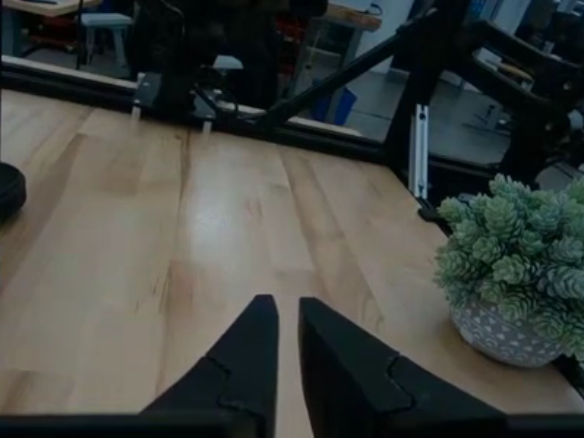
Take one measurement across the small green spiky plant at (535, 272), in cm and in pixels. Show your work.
Actual span: about 11.4 cm
Endpoints: (514, 322), (574, 181)
Span in the image = sqrt((574 - 514)^2 + (322 - 181)^2) = 153 px
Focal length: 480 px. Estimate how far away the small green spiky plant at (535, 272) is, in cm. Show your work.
Depth = focal length * actual span / span in the image = 480 * 11.4 / 153 = 35.8 cm
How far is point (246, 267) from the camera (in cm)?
43.0
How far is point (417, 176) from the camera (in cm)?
74.8
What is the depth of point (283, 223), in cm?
53.0
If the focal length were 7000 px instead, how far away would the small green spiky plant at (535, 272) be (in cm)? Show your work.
Depth = focal length * actual span / span in the image = 7000 * 11.4 / 153 = 521.6 cm
